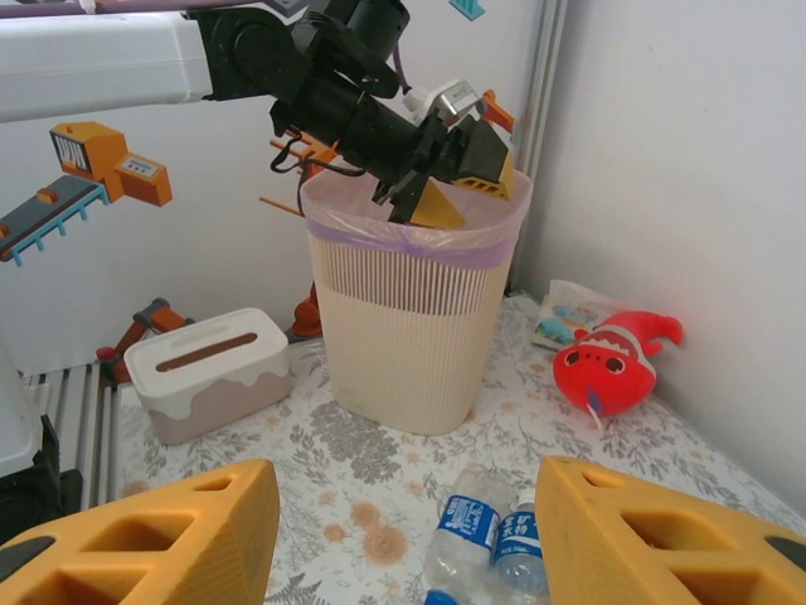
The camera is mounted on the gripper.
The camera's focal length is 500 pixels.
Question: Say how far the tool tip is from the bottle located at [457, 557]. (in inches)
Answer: 17.1

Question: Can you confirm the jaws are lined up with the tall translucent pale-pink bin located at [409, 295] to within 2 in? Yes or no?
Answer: no

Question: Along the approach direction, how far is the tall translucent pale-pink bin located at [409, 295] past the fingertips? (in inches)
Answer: 15.3

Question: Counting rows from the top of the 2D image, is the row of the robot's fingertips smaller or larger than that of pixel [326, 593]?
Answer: smaller

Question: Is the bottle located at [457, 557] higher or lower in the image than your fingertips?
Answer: lower

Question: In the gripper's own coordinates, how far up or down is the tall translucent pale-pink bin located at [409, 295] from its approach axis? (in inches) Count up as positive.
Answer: -5.8

